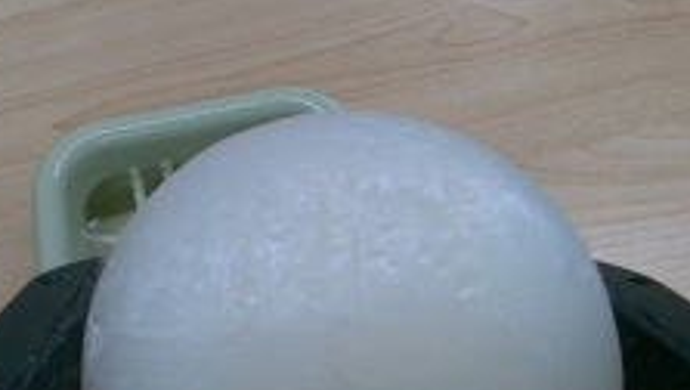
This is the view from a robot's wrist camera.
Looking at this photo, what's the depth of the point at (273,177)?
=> 7.7cm
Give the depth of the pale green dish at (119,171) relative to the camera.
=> 17.1cm
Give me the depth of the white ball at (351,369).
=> 6.8cm
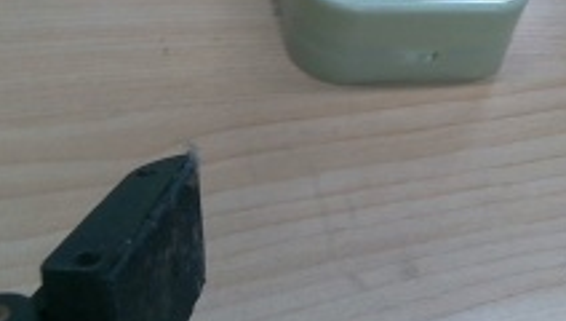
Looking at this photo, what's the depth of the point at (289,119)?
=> 19.4cm
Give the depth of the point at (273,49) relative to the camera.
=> 21.2cm
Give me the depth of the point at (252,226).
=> 16.9cm
